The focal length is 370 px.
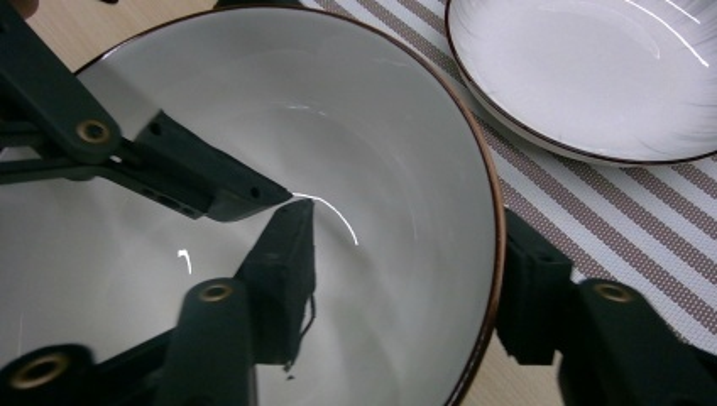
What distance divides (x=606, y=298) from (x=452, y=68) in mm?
210

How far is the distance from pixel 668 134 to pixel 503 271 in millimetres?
204

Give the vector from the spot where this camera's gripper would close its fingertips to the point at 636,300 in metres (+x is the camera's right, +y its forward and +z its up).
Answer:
(0.041, -0.048, -0.011)

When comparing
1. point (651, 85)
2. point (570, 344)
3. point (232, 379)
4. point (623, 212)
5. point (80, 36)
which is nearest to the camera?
point (232, 379)

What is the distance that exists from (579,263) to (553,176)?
5.1 centimetres

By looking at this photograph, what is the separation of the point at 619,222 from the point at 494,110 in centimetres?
9.3

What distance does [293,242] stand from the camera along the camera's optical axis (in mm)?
74

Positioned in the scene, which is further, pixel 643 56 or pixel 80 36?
pixel 80 36

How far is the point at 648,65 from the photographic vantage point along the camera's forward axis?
9.23 inches

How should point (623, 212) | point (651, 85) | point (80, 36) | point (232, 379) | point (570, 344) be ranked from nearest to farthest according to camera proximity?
point (232, 379)
point (570, 344)
point (623, 212)
point (651, 85)
point (80, 36)

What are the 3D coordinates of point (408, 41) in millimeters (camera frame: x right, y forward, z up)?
(35, 255, 112)

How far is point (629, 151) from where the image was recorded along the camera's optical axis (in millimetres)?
203

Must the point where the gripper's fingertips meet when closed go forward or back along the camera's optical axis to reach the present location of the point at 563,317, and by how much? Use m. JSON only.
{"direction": "back", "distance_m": 0.041}

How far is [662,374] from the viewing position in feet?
0.16

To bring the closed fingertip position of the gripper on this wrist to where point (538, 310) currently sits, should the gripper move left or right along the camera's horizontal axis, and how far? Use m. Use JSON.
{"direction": "right", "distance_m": 0.027}

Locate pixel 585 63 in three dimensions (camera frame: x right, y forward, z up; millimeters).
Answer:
(148, 237, 90)

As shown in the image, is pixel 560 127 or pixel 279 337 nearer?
pixel 279 337

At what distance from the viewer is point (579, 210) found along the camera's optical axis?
204 mm

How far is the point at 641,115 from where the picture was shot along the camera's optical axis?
0.718ft

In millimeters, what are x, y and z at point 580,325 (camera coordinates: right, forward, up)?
(39, 64, -22)

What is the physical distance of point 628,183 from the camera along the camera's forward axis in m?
0.21

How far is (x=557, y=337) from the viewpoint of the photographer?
0.243 ft

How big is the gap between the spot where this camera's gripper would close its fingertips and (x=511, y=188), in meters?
0.13

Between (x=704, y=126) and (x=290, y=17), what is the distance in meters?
0.23

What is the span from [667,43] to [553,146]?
0.14 meters

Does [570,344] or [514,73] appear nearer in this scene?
[570,344]

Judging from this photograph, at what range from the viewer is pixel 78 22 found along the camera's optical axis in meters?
0.27
